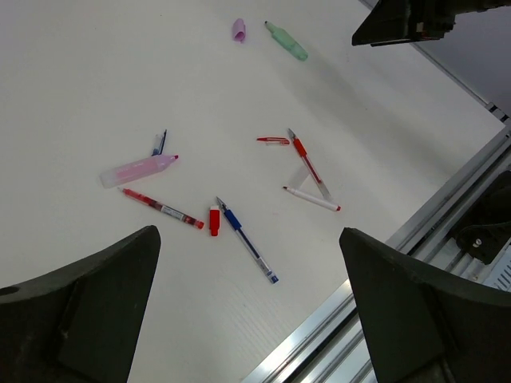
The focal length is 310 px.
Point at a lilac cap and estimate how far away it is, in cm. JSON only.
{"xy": [238, 27], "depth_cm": 57.2}
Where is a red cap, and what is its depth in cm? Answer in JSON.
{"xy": [215, 209], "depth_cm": 41.4}
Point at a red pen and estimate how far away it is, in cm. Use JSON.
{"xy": [297, 143], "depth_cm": 49.1}
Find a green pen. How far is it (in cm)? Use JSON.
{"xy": [283, 37], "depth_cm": 59.9}
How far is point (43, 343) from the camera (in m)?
0.066
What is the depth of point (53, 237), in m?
0.369
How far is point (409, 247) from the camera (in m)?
0.456
